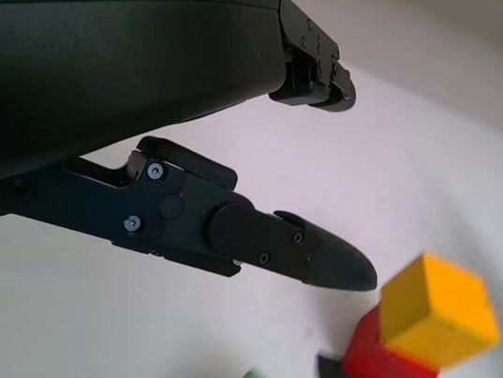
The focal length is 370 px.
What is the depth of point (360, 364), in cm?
25.0
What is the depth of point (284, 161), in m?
0.380
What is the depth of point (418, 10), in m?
0.565
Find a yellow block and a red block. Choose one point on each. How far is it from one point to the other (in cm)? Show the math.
Yellow block: pixel (436, 311), depth ≈ 20.3 cm
Red block: pixel (384, 372), depth ≈ 24.2 cm
Offset across the image ≈ 5.8 cm
Depth offset = 24.2 − 20.3 = 3.9 cm
Distance = √(offset across the image² + depth offset²) = √(5.8² + 3.9²) = 7.0 cm
